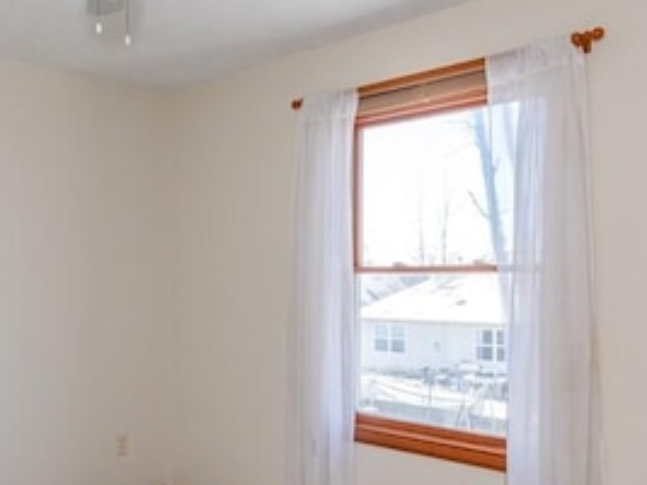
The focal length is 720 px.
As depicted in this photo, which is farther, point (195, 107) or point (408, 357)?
point (195, 107)

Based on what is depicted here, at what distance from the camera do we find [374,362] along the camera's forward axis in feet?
11.3

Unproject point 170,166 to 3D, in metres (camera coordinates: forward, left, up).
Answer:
(4.23, 0.91, 0.45)

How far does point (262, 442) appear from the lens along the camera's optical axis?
374 cm

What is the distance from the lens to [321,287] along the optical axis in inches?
134

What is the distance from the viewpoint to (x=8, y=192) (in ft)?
11.1

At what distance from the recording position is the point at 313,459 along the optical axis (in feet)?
11.1

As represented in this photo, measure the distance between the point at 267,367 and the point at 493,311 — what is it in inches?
46.8

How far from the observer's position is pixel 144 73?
152 inches

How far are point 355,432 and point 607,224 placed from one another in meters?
1.35

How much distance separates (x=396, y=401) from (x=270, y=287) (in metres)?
0.87

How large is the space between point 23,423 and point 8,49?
1.86m

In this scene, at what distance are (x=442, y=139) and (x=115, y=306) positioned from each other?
1.91 meters

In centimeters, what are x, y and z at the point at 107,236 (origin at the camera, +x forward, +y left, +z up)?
(389, 121, 4)

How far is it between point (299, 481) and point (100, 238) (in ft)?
5.46

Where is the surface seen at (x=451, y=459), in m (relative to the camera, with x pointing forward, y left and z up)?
(3.11, -0.50, -0.90)

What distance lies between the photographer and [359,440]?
337cm

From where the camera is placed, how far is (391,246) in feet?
11.3

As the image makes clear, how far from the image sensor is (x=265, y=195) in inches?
149

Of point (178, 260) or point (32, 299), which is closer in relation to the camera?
point (32, 299)
